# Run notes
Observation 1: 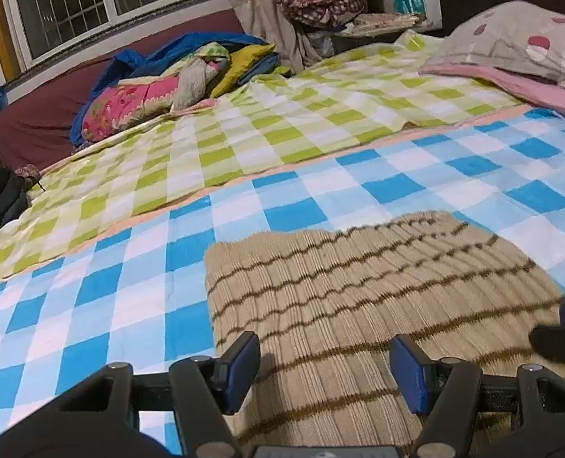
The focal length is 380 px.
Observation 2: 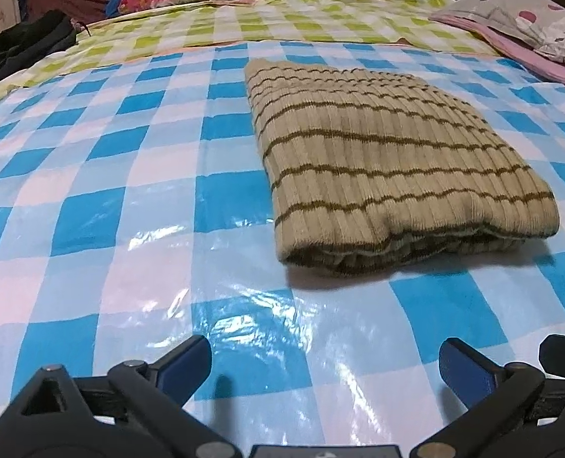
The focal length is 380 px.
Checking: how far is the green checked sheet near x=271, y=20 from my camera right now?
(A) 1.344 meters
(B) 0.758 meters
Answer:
B
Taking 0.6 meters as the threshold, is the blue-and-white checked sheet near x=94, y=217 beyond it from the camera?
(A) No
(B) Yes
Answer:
A
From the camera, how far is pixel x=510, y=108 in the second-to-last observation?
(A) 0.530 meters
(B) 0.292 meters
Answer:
A
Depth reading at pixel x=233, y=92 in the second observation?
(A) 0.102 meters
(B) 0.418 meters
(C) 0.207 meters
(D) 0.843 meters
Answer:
B
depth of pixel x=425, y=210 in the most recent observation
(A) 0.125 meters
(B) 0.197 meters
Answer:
B
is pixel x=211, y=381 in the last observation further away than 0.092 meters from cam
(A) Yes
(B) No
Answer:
A
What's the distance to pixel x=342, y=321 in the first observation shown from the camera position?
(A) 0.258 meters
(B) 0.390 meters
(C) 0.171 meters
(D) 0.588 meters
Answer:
C
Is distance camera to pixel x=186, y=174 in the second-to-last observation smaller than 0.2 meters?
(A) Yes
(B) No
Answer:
B
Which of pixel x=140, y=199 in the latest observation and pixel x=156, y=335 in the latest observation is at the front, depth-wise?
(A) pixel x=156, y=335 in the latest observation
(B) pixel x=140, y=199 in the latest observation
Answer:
A
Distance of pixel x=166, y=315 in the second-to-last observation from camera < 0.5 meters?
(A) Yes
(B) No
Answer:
A
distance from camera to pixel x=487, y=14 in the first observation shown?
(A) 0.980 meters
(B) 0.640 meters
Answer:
B
